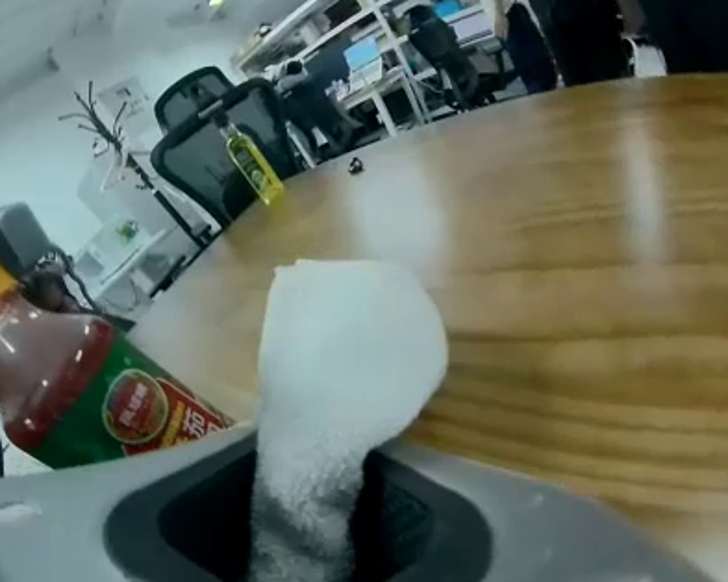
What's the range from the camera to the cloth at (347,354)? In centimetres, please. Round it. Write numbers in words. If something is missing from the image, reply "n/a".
eight centimetres
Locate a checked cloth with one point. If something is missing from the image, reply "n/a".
n/a
